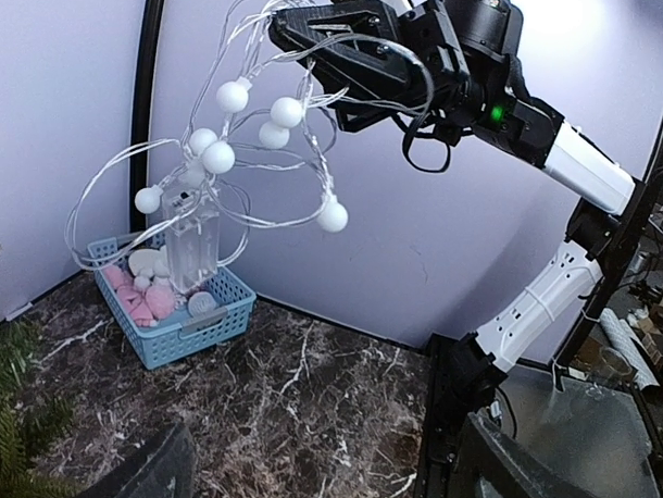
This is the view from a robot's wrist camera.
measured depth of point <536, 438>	51.3 centimeters
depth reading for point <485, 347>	45.8 centimeters
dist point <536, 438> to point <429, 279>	36.0 centimeters
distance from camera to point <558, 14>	46.6 centimeters
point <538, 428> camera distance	53.3 centimeters
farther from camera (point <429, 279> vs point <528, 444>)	point <429, 279>
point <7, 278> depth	48.9 centimeters
